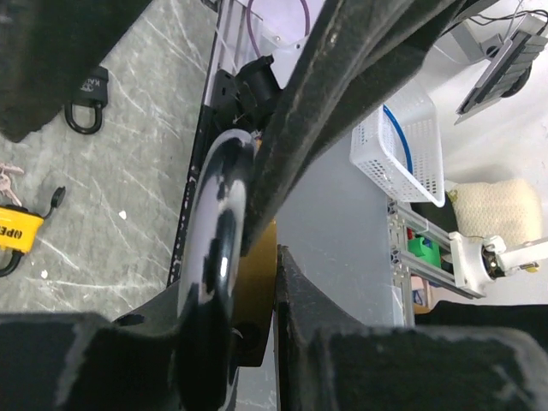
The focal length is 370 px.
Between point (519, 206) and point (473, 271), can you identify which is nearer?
point (473, 271)

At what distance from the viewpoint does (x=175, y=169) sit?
51.2 cm

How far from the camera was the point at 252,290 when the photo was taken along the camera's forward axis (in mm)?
113

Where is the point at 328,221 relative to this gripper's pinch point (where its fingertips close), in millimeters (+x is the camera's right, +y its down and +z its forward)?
(111, 12, 557)

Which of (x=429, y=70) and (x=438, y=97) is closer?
(x=429, y=70)

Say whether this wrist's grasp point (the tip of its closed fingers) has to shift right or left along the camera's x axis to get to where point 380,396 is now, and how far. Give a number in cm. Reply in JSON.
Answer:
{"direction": "right", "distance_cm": 1.7}

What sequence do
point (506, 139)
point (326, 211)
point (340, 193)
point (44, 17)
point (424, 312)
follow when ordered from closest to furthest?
1. point (44, 17)
2. point (326, 211)
3. point (340, 193)
4. point (424, 312)
5. point (506, 139)

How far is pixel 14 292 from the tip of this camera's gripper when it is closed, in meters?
0.320

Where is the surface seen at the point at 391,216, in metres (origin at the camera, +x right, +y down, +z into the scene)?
(0.277, 0.025, 0.875)

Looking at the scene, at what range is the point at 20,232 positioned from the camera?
34.3cm

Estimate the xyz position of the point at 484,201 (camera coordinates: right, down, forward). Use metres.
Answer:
(0.875, -0.016, 1.542)

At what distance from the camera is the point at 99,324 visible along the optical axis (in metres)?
0.035

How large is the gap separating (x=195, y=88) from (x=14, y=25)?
21.42 inches

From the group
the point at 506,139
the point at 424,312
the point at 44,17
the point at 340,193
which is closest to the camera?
the point at 44,17

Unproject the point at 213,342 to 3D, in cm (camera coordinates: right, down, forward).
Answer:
(-1.3, 2.9, 7.7)

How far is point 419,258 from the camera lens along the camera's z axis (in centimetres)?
86.8

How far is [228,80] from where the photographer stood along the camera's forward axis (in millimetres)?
625

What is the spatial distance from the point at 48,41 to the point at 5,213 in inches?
13.27

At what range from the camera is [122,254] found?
429 millimetres

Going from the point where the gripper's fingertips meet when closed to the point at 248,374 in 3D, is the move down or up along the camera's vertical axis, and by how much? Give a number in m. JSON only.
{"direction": "down", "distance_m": 0.208}

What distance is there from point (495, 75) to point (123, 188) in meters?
0.610

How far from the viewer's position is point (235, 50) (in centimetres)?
66.8

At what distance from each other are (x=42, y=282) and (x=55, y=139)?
162 millimetres

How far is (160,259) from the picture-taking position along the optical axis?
45.9 cm

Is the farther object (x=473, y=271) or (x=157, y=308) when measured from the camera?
(x=473, y=271)

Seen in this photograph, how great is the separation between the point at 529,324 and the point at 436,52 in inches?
27.21

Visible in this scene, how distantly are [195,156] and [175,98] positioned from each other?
3.69 inches
